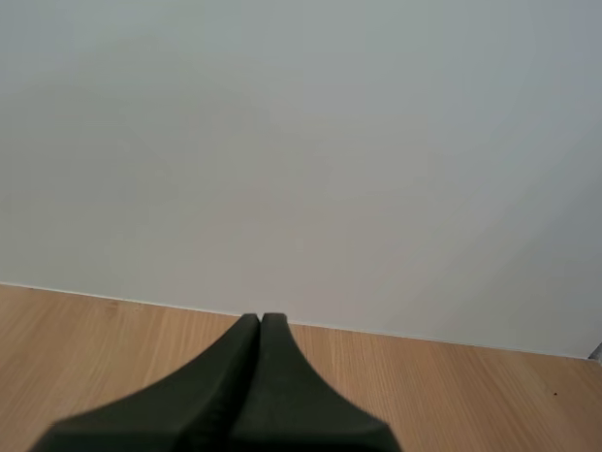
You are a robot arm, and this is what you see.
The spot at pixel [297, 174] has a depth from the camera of 0.30 m.
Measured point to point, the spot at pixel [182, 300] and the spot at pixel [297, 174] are 0.18 m apart.
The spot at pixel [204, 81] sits 0.26 m from the camera.
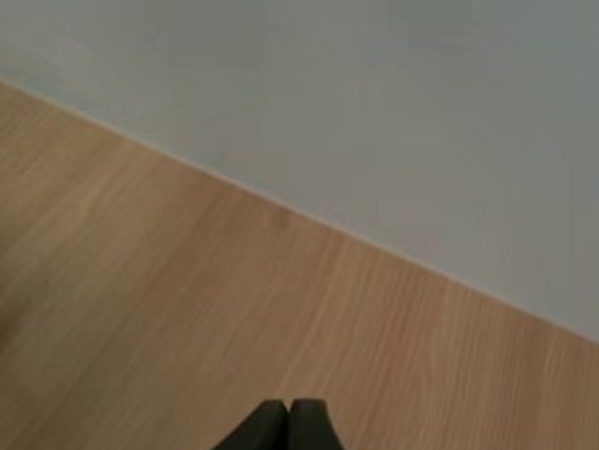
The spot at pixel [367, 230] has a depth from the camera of 0.40 m.
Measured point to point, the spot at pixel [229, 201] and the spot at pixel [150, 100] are 0.09 m apart.
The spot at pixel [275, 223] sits 0.41 m from the camera.
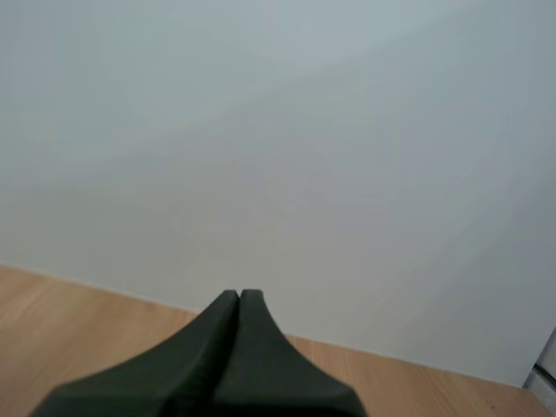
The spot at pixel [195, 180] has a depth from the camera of 0.39 m.
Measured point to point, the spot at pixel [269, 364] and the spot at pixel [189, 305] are 0.39 m apart.
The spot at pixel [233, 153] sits 0.39 m from the camera.
